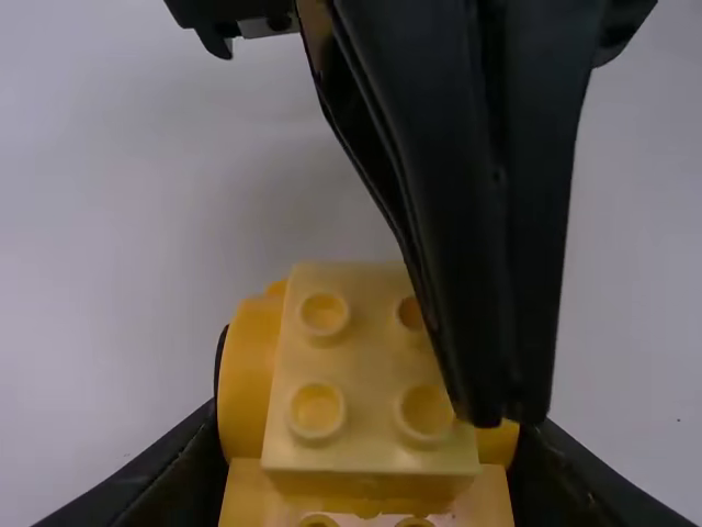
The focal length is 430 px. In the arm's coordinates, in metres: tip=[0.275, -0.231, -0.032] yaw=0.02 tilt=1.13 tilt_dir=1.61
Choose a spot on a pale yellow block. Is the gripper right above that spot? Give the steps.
Pale yellow block: pixel (364, 379)
Going straight down, the gripper lands at: (362, 423)
Offset right in the picture ~ 0.002 m
Offset up in the picture ~ -0.004 m
Picture right, in the arm's axes = (cos(yaw), sin(yaw)) = (cos(0.02), sin(0.02)) = (1.000, 0.020)
Picture up, in the arm's axes = (-sin(yaw), cos(yaw)) = (-0.020, 1.000)
Move = offset right * picture right + offset up * picture up = 0.002 * (1.000, 0.020) + (-0.004) * (-0.020, 1.000) = (0.002, -0.004) m
New position = tip + move = (0.275, -0.231) + (0.002, -0.004) = (0.277, -0.235) m
Distance to move = sqrt(0.002**2 + (-0.004)**2) = 0.004 m
Lined up (within 0.02 m)? 0.004 < 0.02, so yes
